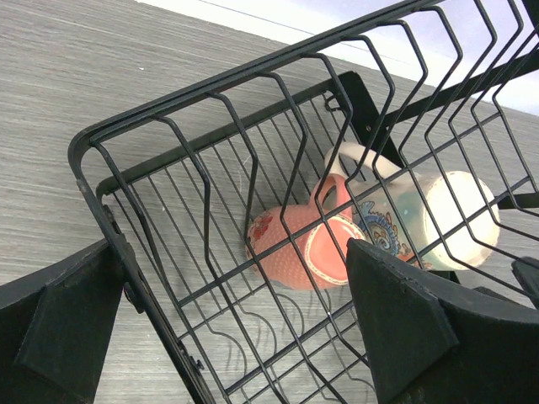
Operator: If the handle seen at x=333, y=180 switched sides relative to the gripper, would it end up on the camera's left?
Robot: yes
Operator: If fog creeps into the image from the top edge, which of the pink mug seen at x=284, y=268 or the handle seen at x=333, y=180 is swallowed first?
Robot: the handle
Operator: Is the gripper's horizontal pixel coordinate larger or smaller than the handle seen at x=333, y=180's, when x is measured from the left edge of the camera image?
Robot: smaller
